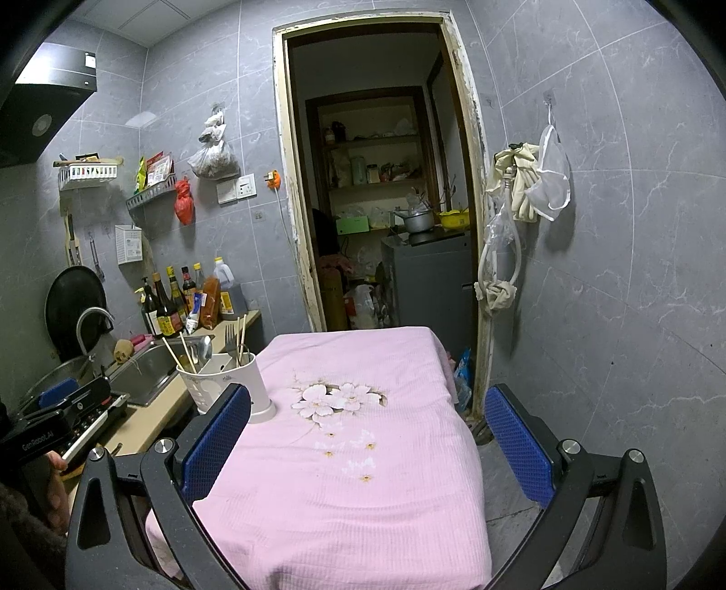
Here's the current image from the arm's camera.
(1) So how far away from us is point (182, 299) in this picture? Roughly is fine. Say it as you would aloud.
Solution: one hundred one centimetres
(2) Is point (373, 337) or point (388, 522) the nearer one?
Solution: point (388, 522)
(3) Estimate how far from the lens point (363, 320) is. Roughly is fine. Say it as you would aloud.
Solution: two hundred eight centimetres
